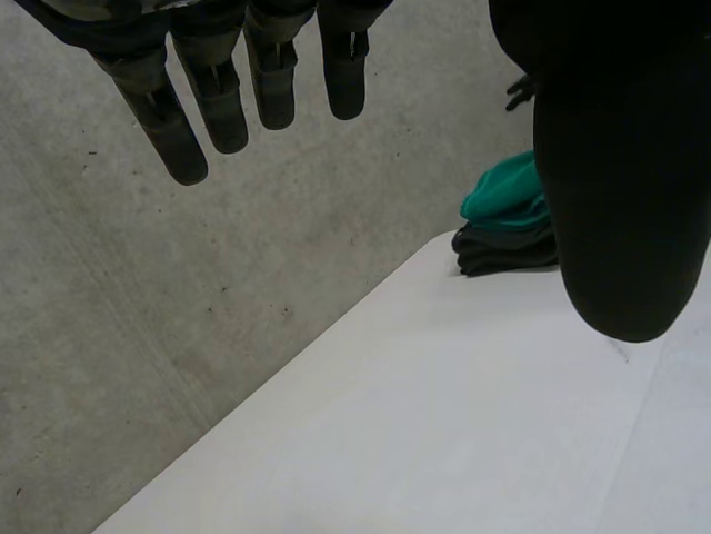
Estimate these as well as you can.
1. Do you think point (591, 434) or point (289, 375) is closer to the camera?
Point (591, 434).
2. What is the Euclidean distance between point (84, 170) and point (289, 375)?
41.7 cm.
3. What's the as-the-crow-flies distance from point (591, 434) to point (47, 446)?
60.5 cm.
